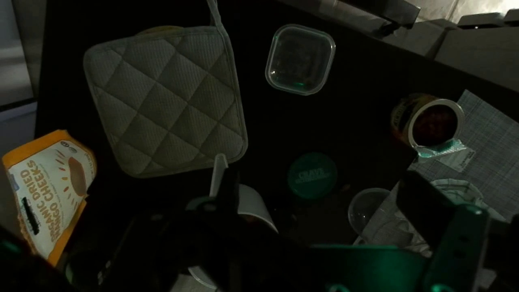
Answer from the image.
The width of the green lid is 3.3 inches.
